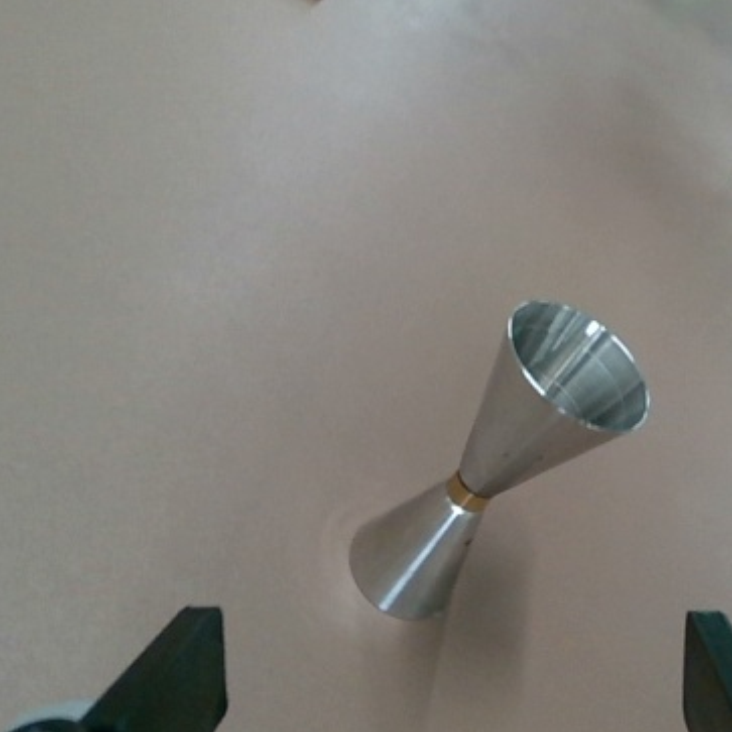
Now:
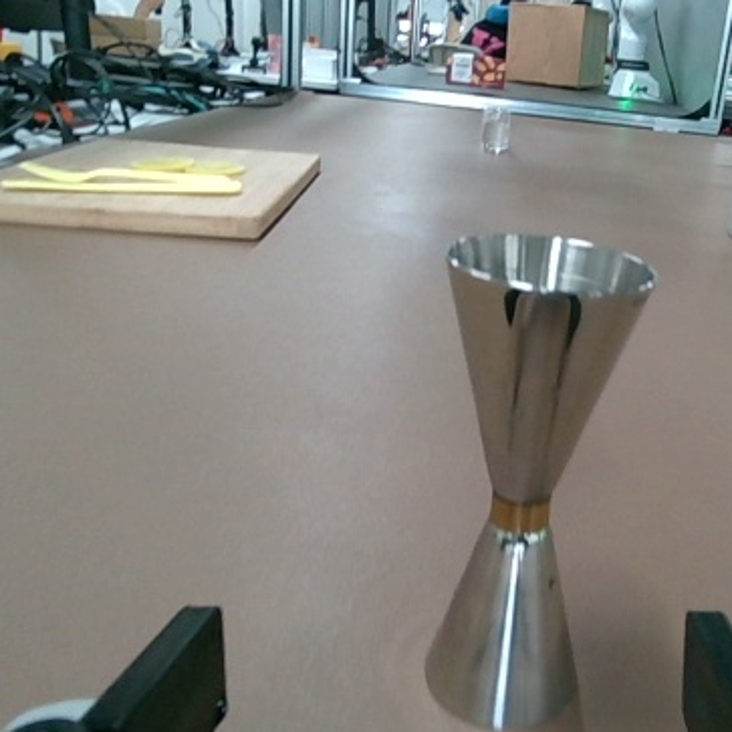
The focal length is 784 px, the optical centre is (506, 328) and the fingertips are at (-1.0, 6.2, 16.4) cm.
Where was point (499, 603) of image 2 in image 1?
[423, 538]
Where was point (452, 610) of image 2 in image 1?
[387, 518]
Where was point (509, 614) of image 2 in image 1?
[427, 548]
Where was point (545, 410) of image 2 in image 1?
[521, 463]
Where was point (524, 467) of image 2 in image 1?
[488, 478]
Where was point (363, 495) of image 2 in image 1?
[342, 361]
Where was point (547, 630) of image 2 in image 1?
[447, 567]
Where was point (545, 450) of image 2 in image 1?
[507, 478]
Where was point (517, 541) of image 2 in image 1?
[457, 511]
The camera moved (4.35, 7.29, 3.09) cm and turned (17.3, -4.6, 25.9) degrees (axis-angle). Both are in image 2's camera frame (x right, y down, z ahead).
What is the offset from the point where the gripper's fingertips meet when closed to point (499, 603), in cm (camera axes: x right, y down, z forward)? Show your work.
Match in image 1: (423, 538)
Lens distortion: small
Without the rotation = (423, 538) rotated by (-17.3, 4.6, -25.9) degrees = (650, 818)
Disparity in y = 818 - 603 = 215 px
Pixels from centre = 818 - 328 = 490 px
Depth = (focal length * move down - pixels from centre * move ahead) / disparity = (784 * 7.29 - 490 * 3.09) / 215 = (5715.36 - 1514.1) / 215 = 4201.26 / 215 = 19.5 cm
Right of the camera = (x - centre x) * depth / focal length = (499 - 506) * 19.5 / 784 = -0.2 cm
Down from the camera = (y - centre y) * depth / focal length = (603 - 328) * 19.5 / 784 = 6.8 cm
Offset = (right, down, depth) - fingertips = (-0.2, 6.8, 19.5) - (-1.0, 6.2, 16.4) = (0.8, 0.6, 3.1) cm
If I closed now, would that point be between the fingertips? no
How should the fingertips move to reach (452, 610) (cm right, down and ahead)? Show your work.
Match in image 1: (387, 518)
Lens distortion: small
Without the rotation = (387, 518) rotated by (-17.3, 4.6, -25.9) degrees = (602, 812)
Disparity in y = 812 - 610 = 202 px
Pixels from centre = 812 - 328 = 484 px
Depth = (focal length * move down - pixels from centre * move ahead) / disparity = (784 * 7.29 - 484 * 3.09) / 202 = (5715.36 - 1495.56) / 202 = 4219.8 / 202 = 20.9 cm
Right of the camera = (x - centre x) * depth / focal length = (452 - 506) * 20.9 / 784 = -1.4 cm
Down from the camera = (y - centre y) * depth / focal length = (610 - 328) * 20.9 / 784 = 7.5 cm
Offset = (right, down, depth) - fingertips = (-1.4, 7.5, 20.9) - (-1.0, 6.2, 16.4) = (-0.4, 1.3, 4.5) cm
If I closed now, would that point be between the fingertips? no
